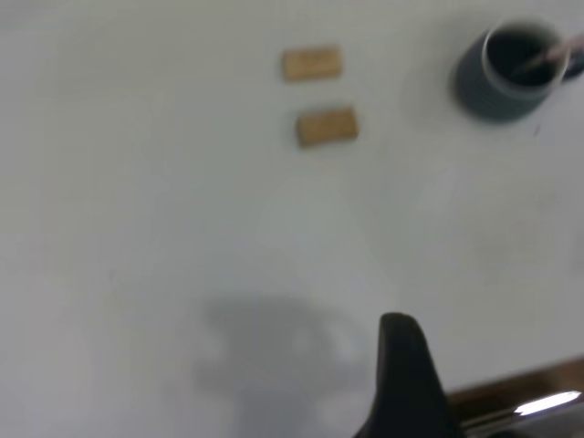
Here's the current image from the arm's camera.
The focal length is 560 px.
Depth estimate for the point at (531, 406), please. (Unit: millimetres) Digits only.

559

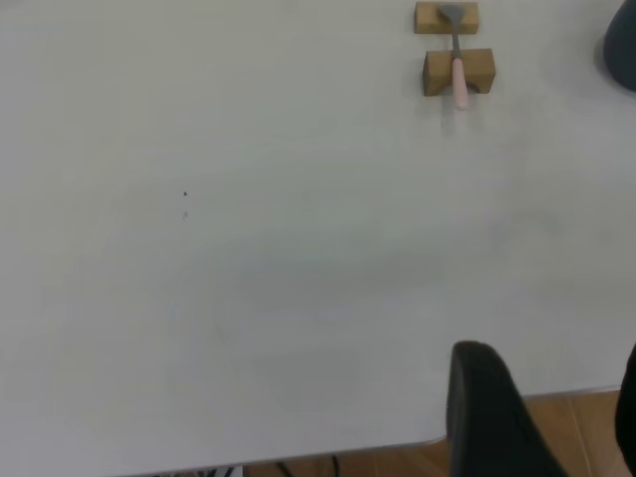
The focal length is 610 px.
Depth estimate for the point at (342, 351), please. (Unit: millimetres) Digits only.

483

